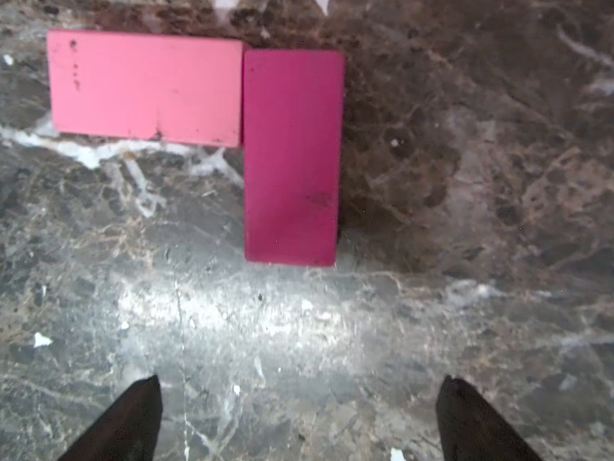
What's the distance from my viewpoint to the pink block at pixel 145,87 in millimeters? A rough figure will do. Leave out the unit.
110
Let's figure out how wide the magenta block at pixel 291,156 is. (Unit: millimeters) A rough figure will do. Leave out the unit.
29
Need depth of the magenta block at pixel 291,156 from the camera. (Unit: millimeters) A rough figure will do. Leave out the unit.
109
